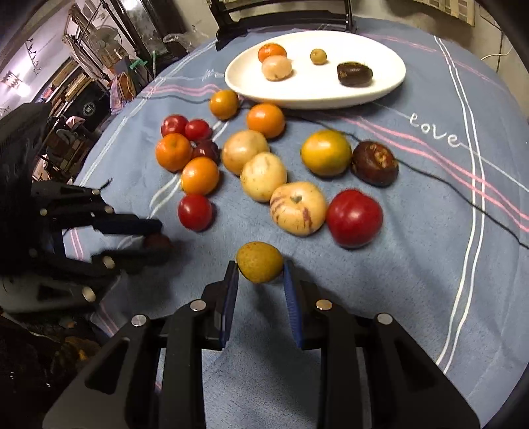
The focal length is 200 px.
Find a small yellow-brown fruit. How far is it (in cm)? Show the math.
Position in the image: (260, 261)
Edge pixels: (250, 242), (270, 281)
Span in pixels = sqrt((270 - 250)^2 + (281 - 242)^2) = 44 px
True span ≈ 2.6 cm
Distance from the camera = focal length * true span / span in pixels = 200 * 2.6 / 44 = 11.8 cm
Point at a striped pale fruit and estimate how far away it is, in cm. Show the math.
Position in the image: (297, 207)
Edge pixels: (269, 209), (327, 209)
Span in pixels = 327 - 269 = 58 px
True span ≈ 4.0 cm
Distance from the camera = focal length * true span / span in pixels = 200 * 4.0 / 58 = 13.8 cm
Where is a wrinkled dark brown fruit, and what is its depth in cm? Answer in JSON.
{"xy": [374, 163], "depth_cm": 13.7}
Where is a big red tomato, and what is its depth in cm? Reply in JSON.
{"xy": [354, 217], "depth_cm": 11.6}
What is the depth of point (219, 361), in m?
0.12
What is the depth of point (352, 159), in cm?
15.1
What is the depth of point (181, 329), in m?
0.06
